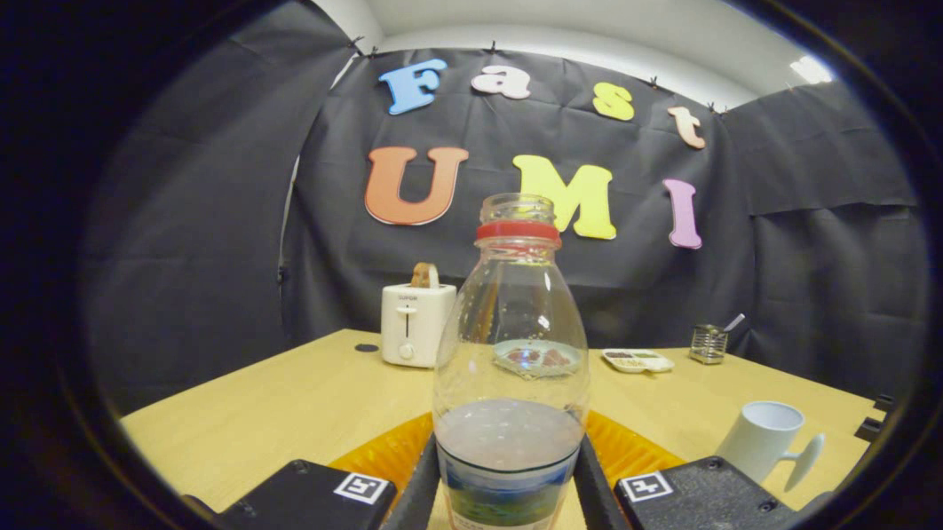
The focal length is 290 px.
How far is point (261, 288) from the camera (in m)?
0.613
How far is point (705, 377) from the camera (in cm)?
51.5
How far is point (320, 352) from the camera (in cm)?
51.9
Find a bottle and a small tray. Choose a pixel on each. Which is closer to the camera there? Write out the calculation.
Bottle: pixel (511, 366), depth: about 9.1 cm
Small tray: pixel (633, 361), depth: about 60.9 cm
Comparison: 9.1 < 60.9
Answer: bottle
